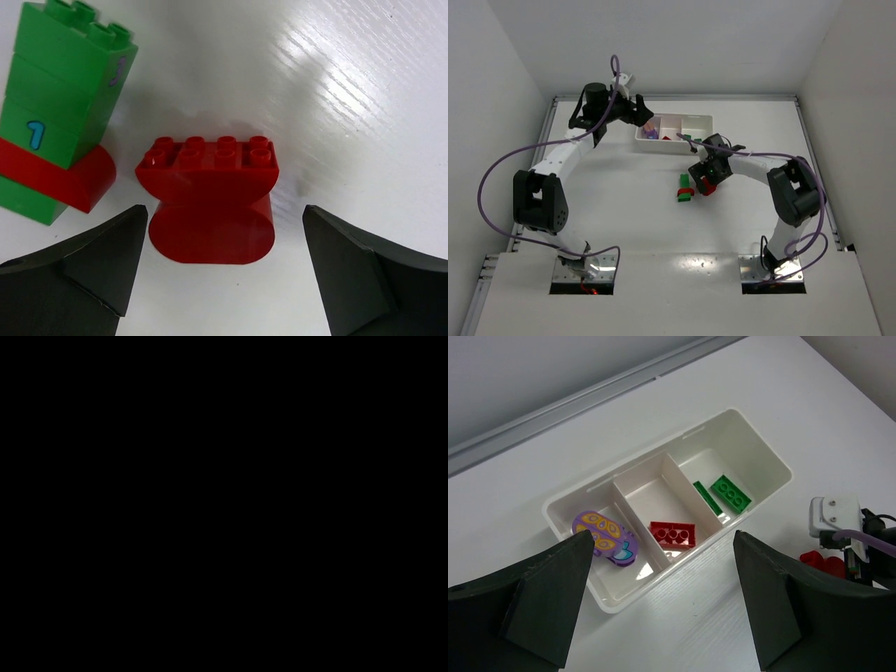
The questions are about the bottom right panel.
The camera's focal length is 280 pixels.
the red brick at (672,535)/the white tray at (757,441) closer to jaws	red brick
